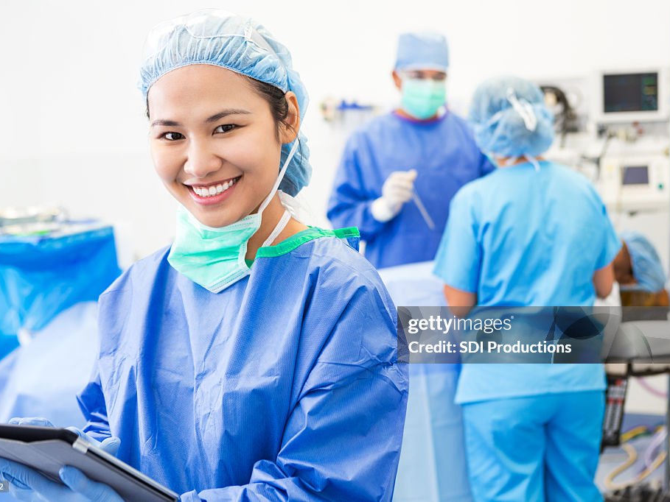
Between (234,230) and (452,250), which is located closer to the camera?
(234,230)

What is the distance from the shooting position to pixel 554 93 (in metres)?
3.21

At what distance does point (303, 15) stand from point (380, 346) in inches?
114

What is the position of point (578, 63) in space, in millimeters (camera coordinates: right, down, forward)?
(1120, -864, 3377)

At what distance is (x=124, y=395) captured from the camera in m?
1.05

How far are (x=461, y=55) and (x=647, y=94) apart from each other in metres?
0.88

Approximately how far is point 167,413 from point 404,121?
1.71 m

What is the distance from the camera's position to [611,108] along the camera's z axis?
10.2 feet

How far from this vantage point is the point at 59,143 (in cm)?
393

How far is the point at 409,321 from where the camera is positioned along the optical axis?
173cm

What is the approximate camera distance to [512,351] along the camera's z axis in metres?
1.84

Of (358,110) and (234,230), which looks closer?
(234,230)

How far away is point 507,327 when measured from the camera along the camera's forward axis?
1849 mm

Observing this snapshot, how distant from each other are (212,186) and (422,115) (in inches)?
62.6

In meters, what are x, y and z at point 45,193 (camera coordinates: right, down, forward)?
(-1.60, -0.32, 4.00)

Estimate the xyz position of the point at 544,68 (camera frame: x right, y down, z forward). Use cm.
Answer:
(98, -86, 343)

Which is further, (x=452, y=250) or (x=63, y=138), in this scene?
(x=63, y=138)

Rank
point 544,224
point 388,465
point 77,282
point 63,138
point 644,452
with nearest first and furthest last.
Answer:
1. point 388,465
2. point 544,224
3. point 77,282
4. point 644,452
5. point 63,138

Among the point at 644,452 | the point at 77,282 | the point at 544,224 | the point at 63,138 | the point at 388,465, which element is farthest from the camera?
the point at 63,138

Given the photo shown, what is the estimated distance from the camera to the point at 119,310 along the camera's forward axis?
1.15 m

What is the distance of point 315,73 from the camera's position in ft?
12.1

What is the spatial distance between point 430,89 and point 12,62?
2407mm

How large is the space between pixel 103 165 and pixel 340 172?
1.87m
